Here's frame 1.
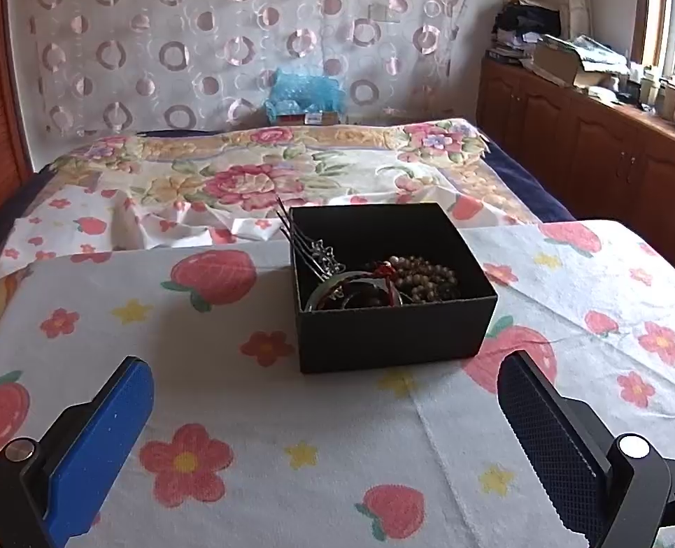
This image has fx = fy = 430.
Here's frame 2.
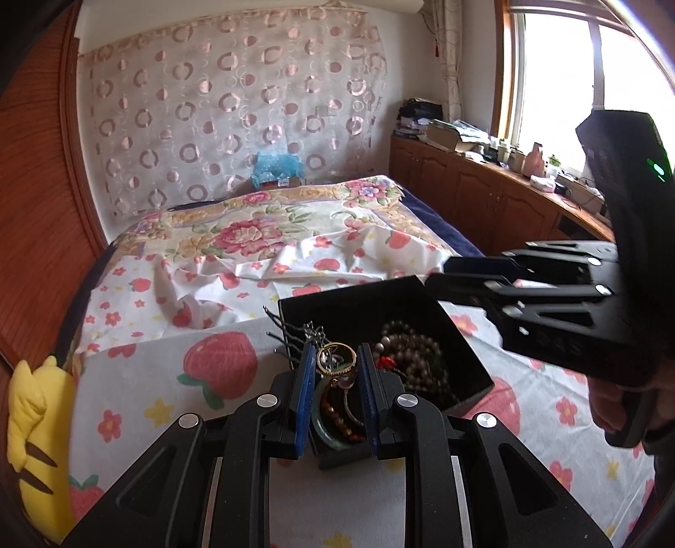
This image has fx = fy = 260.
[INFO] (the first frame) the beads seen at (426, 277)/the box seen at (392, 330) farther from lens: beads
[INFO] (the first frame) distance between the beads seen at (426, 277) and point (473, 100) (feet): 7.3
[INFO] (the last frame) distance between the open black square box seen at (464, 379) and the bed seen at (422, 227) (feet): 3.1
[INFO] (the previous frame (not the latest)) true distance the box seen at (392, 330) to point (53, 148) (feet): 7.7
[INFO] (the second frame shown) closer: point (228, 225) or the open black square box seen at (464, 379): open black square box seen at (464, 379)
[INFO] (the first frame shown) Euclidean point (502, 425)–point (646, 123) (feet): 4.8
